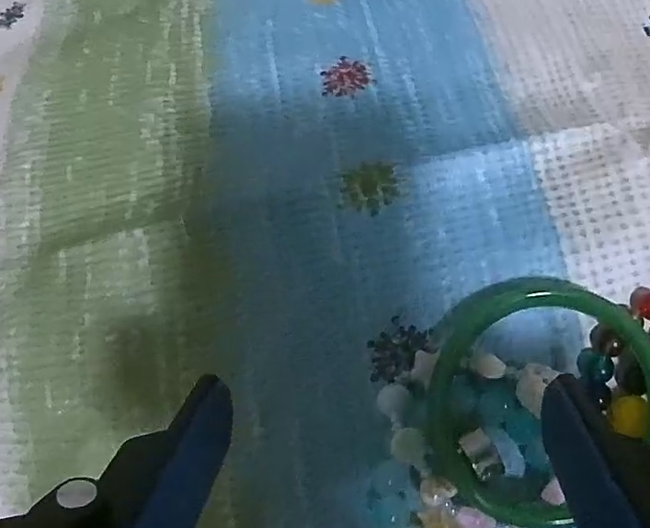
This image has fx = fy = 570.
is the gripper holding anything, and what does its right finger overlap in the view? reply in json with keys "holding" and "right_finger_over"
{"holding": null, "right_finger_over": "green ring and beads"}
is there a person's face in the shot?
no, there's no face in view.
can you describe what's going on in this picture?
a gripper with two dark fingers is reaching over a cloth with green, blue and white stripes and little flower-like prints. near the bottom right there's a green ring that looks like a bangle, along with a bunch of beads in different colours. one of the gripper's fingers overlaps the ring in the view.
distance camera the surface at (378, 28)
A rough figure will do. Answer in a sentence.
The image puts the surface at (378, 28) at a depth of 225 mm.
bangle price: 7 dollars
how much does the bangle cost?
the bangle costs 7 dollars.
